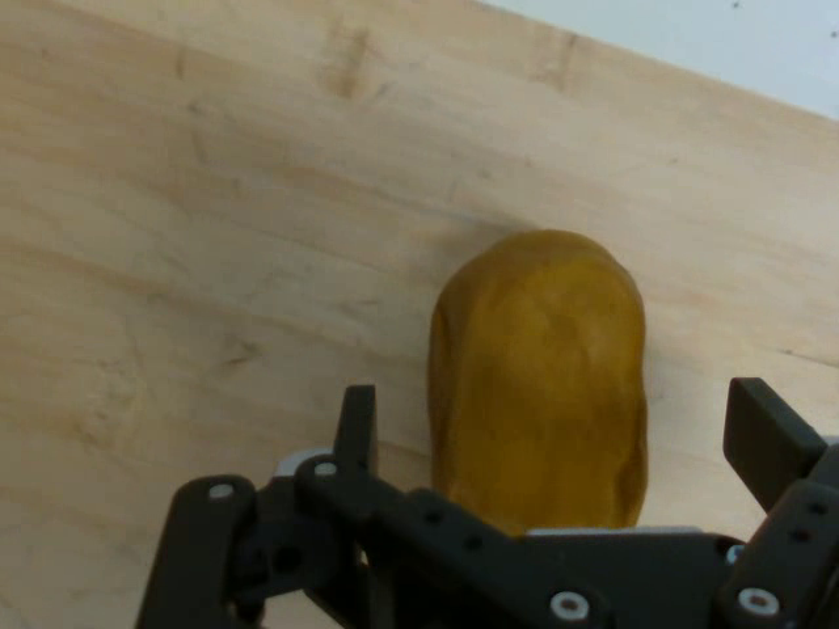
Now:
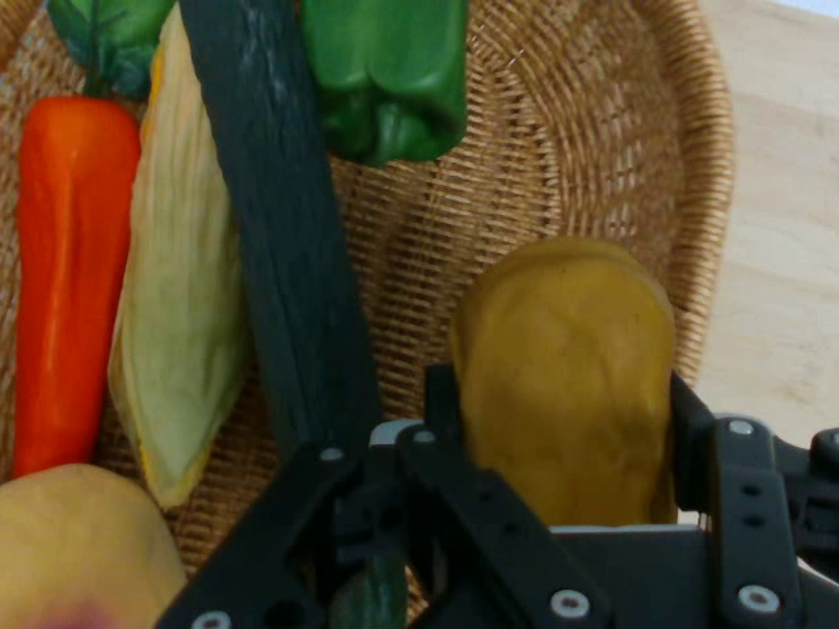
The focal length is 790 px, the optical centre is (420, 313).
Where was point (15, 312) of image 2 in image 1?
out of view
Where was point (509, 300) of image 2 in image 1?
moved
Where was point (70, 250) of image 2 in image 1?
out of view
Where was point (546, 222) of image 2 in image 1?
out of view
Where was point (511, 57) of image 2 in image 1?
out of view
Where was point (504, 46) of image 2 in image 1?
out of view
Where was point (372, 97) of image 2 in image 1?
out of view
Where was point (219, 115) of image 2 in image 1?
out of view
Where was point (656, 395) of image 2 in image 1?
moved
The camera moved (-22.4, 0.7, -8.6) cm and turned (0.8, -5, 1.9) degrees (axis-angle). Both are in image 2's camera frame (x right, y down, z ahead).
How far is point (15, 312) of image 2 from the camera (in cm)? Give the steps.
Match in image 1: out of view, so can't triangulate
Depth: about 31.3 cm
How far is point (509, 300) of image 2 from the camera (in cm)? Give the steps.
Match in image 1: it moved, so can't triangulate
Depth: about 17.0 cm
